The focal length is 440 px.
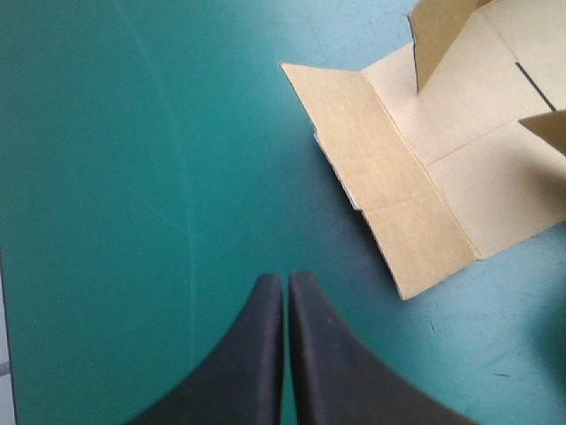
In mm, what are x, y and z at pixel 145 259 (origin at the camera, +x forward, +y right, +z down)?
(389, -119, 61)

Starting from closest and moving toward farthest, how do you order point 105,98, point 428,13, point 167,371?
point 428,13
point 167,371
point 105,98

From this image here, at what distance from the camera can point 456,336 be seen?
1.029 feet

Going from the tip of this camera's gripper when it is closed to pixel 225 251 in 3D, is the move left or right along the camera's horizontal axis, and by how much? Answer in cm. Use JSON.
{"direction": "left", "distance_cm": 4.7}

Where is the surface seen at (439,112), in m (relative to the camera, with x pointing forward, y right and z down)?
(0.353, 0.129, -0.063)

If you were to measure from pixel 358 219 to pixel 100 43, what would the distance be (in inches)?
12.71

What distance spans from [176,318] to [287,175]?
0.500 ft

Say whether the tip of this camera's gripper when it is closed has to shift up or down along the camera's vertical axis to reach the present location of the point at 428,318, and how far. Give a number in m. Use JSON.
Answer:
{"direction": "down", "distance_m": 0.061}

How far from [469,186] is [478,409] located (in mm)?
156

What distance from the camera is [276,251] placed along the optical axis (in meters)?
0.361

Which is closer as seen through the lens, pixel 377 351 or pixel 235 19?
pixel 377 351

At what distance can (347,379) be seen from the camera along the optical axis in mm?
69

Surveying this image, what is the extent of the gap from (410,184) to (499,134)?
8.2cm

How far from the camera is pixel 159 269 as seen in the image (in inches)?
15.09

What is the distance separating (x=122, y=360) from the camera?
1.221ft

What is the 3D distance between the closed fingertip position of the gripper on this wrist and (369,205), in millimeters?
169

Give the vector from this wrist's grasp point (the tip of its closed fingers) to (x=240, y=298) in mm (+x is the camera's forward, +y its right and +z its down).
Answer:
(239, -34, 57)

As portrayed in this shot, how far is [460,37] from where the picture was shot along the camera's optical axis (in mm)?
362

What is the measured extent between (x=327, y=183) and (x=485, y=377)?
0.178 m

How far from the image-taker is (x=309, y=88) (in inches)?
12.05

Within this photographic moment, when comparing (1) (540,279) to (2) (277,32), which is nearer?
(1) (540,279)

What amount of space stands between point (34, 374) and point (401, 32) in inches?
17.22

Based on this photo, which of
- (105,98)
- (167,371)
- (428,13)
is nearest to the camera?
(428,13)

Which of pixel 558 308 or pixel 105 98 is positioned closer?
pixel 558 308

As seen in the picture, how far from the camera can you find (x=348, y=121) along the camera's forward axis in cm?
31.5

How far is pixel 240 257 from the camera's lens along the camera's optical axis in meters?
0.368

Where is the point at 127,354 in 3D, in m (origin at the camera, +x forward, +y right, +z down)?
(0.372, -0.128, 0.138)
